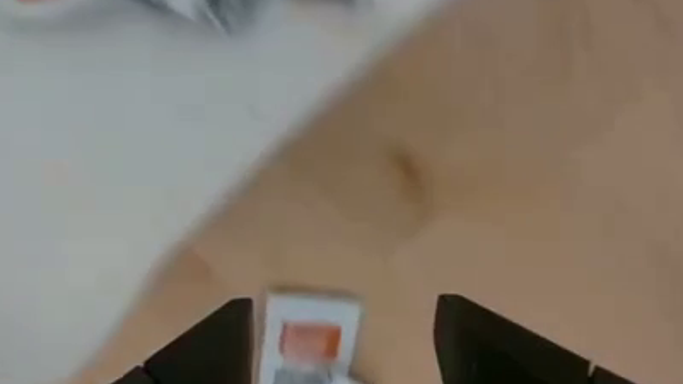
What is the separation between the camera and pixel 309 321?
0.640ft

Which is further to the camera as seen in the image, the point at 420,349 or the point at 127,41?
the point at 420,349

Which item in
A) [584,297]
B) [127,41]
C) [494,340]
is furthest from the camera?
[584,297]

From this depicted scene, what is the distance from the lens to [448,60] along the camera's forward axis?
170mm

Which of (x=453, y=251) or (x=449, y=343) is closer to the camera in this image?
(x=449, y=343)

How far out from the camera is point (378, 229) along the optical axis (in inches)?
7.37

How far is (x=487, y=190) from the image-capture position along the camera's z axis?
185 millimetres

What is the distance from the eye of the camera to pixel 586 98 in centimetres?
17.7

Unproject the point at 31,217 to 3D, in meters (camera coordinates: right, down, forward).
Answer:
(-0.104, 0.008, 0.176)

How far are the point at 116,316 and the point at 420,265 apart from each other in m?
0.111

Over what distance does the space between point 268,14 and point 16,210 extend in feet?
0.347

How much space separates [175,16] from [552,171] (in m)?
0.126

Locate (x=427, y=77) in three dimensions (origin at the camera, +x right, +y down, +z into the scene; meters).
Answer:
(0.026, -0.034, 0.171)

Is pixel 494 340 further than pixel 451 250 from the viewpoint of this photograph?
No

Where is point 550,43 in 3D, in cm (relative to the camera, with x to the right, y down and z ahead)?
(6.1, -4.3, 17.0)

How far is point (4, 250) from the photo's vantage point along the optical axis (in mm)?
180

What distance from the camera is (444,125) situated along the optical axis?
17.7 cm

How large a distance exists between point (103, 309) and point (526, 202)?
152 mm

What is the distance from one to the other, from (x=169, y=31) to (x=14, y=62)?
0.048 meters

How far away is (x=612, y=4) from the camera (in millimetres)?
168

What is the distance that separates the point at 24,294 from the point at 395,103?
14.5 centimetres

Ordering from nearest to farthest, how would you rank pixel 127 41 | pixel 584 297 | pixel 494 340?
pixel 494 340
pixel 127 41
pixel 584 297

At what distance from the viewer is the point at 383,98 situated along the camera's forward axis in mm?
173
